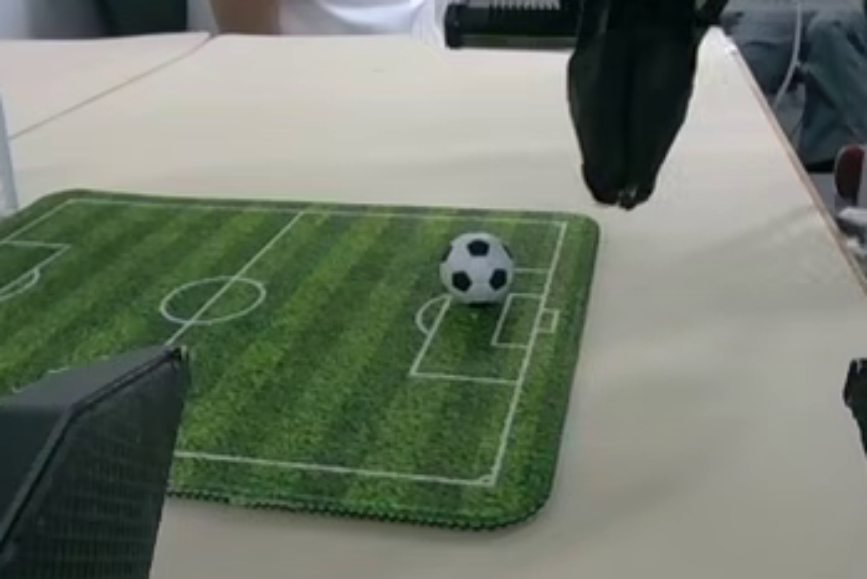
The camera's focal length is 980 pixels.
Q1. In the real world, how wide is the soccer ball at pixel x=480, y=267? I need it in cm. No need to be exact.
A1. 2 cm

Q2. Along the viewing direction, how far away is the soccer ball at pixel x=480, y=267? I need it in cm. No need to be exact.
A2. 30 cm

